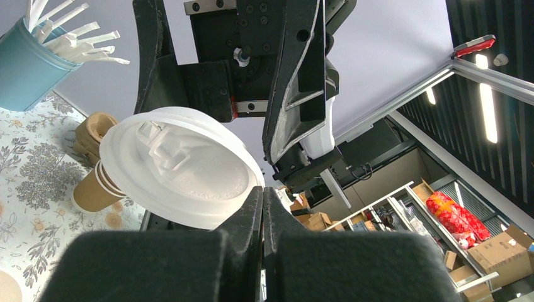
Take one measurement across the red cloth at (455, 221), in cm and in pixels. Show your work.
Physical size ≈ 39.4 cm
Edges: (448, 230), (466, 209)
Size in pixels = √((466 − 448)² + (230 − 209)²) = 28 px
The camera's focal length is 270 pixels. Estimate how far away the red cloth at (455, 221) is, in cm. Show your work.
Distance from the camera = focal length × physical size ÷ size in pixels = 270 × 39.4 ÷ 28 = 379.9 cm
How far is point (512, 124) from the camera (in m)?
2.912
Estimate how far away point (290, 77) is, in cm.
15.5
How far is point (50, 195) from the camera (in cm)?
48.6
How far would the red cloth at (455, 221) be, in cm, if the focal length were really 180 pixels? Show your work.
Distance from the camera = focal length × physical size ÷ size in pixels = 180 × 39.4 ÷ 28 = 253.3 cm
